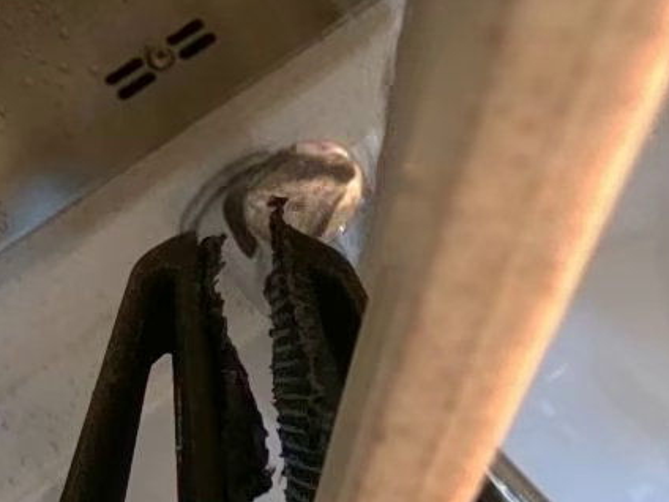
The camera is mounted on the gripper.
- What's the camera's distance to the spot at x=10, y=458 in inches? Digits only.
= 17.0
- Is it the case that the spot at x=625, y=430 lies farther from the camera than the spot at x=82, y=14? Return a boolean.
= true
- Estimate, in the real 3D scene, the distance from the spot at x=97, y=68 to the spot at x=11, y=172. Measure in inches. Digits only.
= 2.3
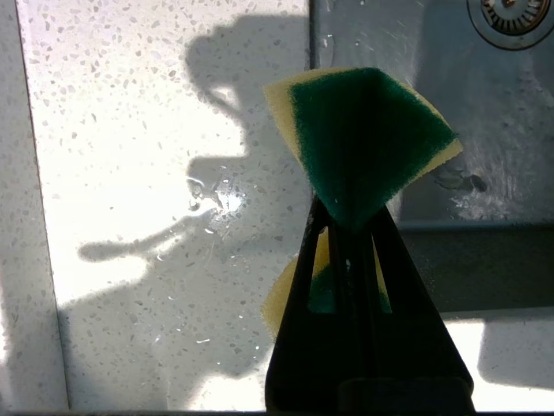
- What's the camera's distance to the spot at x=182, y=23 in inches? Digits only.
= 9.3
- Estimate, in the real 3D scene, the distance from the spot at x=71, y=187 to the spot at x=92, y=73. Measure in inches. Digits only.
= 2.8
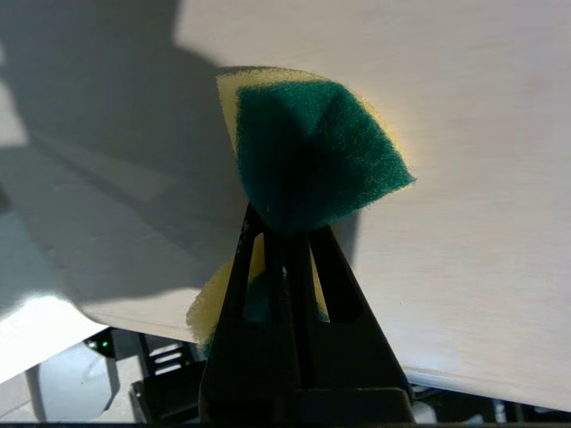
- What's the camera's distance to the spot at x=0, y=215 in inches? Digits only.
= 8.3
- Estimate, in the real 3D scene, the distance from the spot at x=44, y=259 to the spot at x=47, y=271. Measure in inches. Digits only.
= 0.3
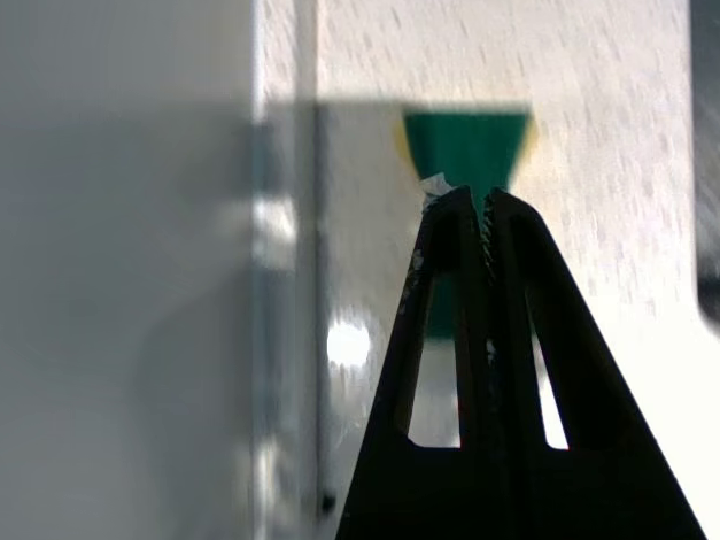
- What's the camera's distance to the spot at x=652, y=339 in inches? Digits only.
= 11.4
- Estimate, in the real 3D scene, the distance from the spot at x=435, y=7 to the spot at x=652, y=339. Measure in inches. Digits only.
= 6.5
